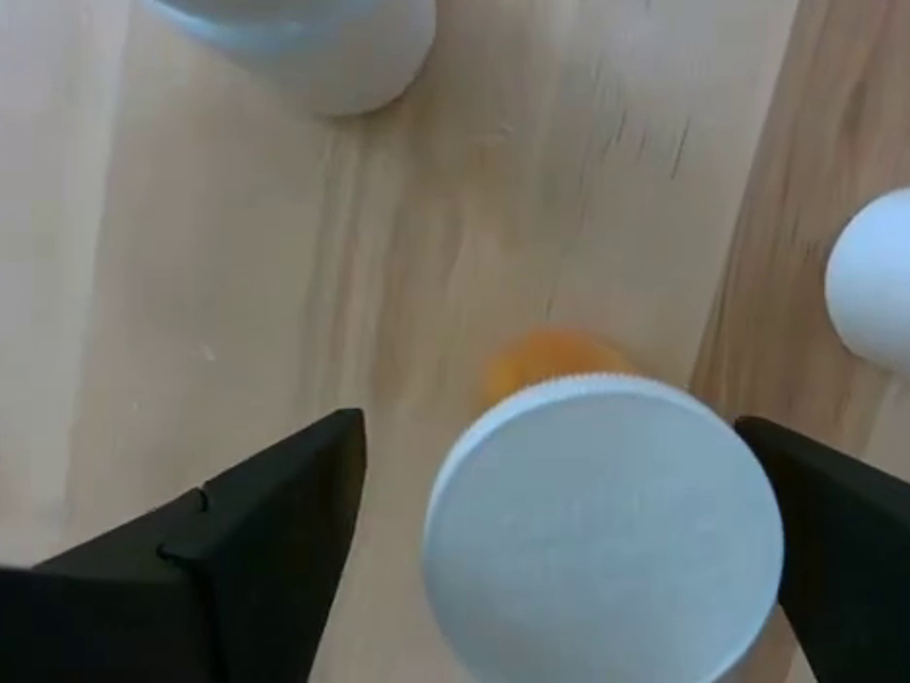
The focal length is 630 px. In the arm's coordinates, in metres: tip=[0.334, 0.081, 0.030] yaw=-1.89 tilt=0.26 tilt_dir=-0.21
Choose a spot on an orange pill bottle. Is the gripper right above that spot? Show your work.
Orange pill bottle: pixel (599, 518)
Where the gripper would land: (560, 447)
Error right in the picture ≈ 0.002 m
Error up in the picture ≈ 0.000 m
Picture right, in the arm's axes = (cos(yaw), sin(yaw)) = (cos(-1.89), sin(-1.89)) = (-0.314, -0.949)
Picture up, in the arm's axes = (-sin(yaw), cos(yaw)) = (0.949, -0.314)
Move = error right · picture right + error up · picture up = 0.002 · (-0.314, -0.949) + 0.000 · (0.949, -0.314) = (-0.001, -0.002) m
New position = tip + move = (0.334, 0.081) + (-0.001, -0.002) = (0.333, 0.079) m
Distance to move = √((-0.001)² + (-0.002)²) = 0.002 m
Lined up (within 0.02 m)? 0.002 < 0.02, so yes
